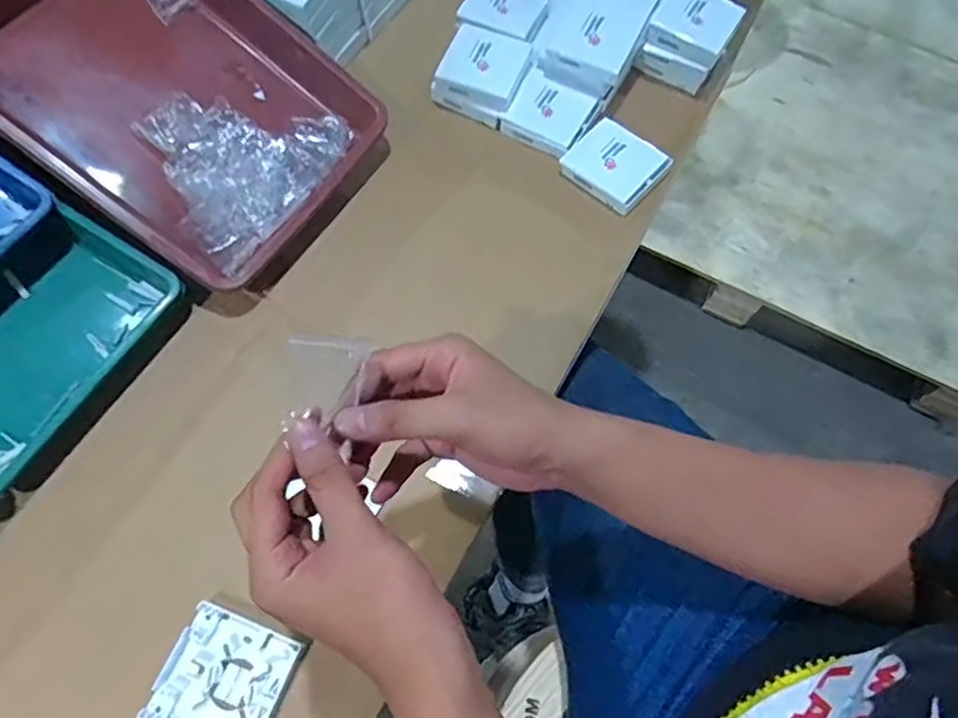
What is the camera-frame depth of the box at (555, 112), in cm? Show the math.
Edge pixels: (516, 92), (587, 128)
Actual span across the line of sight ≈ 8.7 cm
Apparent span = √((587 - 516)² + (128 - 92)²) = 80 px
Focal length ≈ 630 px
Depth = focal length × actual span / apparent span = 630 × 8.7 / 80 = 68.5 cm
